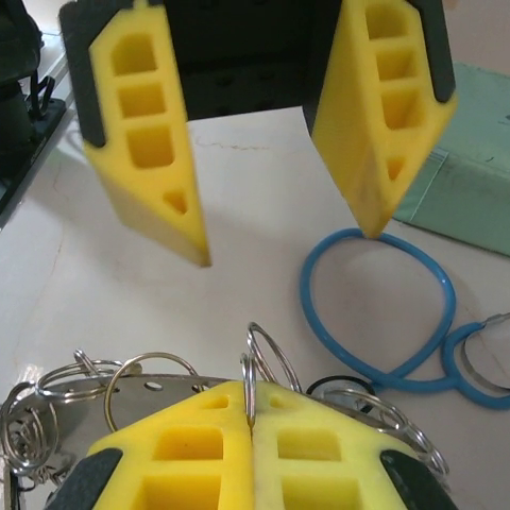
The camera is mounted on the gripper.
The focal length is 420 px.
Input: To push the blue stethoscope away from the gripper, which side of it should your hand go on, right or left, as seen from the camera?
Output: Left.
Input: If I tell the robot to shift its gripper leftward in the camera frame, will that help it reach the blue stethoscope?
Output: No.
